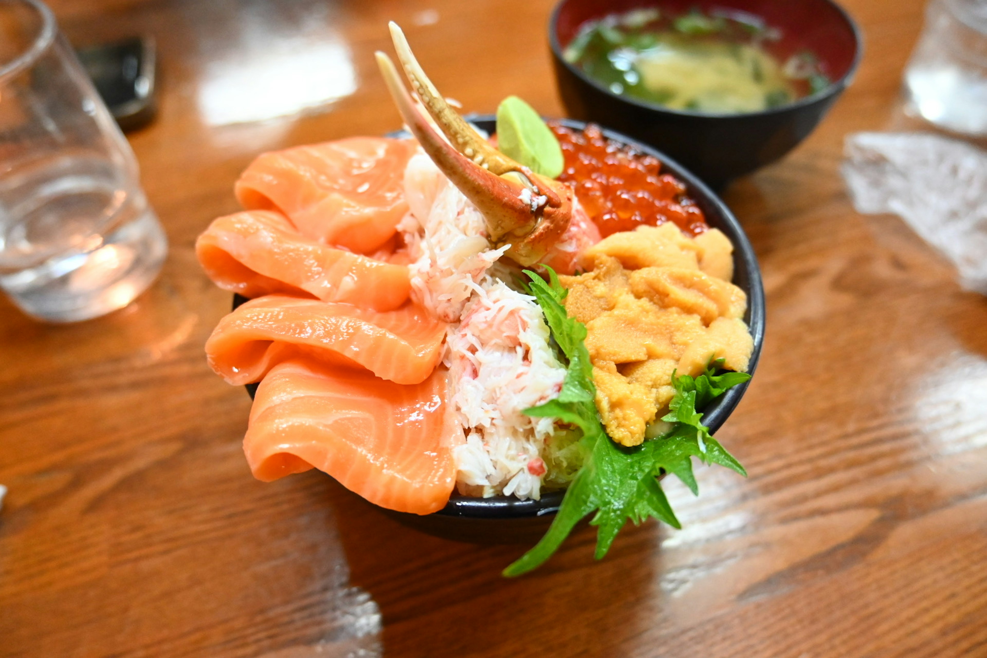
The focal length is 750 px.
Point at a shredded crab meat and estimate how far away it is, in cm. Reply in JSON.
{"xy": [482, 336], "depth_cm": 21.9}
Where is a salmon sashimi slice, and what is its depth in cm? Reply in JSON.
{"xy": [326, 338], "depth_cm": 21.4}
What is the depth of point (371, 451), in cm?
20.4
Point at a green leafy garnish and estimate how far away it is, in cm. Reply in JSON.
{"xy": [607, 460], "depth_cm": 19.9}
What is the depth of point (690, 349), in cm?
21.3
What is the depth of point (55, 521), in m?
0.270
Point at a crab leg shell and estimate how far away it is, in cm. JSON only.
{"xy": [462, 168], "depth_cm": 20.3}
